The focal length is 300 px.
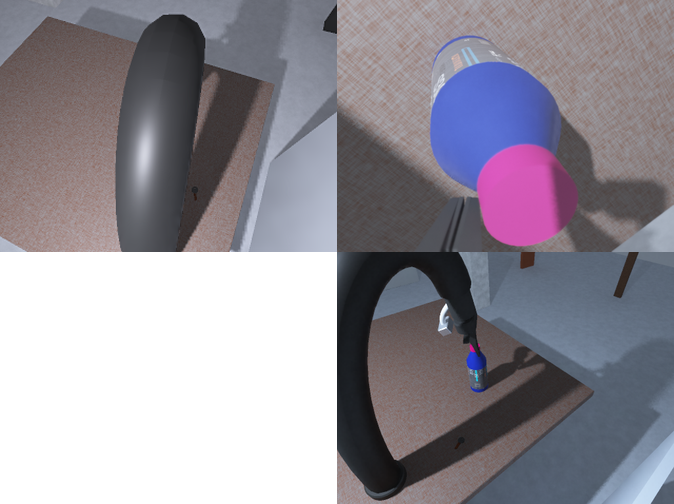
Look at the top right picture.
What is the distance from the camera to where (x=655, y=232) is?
1.443 meters

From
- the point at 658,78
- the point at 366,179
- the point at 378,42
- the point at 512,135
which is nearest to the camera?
the point at 512,135

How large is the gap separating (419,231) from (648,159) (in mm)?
252

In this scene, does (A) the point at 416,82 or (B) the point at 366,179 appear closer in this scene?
(A) the point at 416,82

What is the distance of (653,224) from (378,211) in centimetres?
146.3

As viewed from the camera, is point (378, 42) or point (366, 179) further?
point (366, 179)

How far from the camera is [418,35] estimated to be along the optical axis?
0.223 meters

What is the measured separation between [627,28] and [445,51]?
0.525 ft

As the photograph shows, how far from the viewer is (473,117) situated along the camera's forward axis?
0.363 feet

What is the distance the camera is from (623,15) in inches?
9.87

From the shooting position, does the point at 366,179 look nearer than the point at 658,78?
Yes

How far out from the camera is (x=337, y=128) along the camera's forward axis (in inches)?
9.34

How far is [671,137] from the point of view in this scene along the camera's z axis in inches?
12.47

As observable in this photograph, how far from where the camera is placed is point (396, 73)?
0.754 feet

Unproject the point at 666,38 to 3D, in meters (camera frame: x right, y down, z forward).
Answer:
(0.147, -0.080, 0.268)

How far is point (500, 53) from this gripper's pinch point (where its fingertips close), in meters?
0.089

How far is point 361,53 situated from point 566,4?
0.533ft

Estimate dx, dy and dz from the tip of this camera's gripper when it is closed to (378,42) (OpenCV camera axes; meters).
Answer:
(-0.079, -0.091, 0.107)

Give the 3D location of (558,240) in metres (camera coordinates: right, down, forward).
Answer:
(0.062, 0.133, 0.342)

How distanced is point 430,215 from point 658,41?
270 millimetres

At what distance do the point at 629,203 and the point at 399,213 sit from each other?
0.829ft

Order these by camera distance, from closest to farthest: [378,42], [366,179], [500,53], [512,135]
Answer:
[512,135]
[500,53]
[378,42]
[366,179]

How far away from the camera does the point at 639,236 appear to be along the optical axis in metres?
1.429

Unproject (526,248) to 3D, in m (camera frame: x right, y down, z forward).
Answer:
(0.024, 0.140, 0.336)

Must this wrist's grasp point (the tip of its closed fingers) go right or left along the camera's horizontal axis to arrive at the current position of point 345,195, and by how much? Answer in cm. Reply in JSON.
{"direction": "left", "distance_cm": 12.7}

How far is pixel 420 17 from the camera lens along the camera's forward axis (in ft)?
0.715
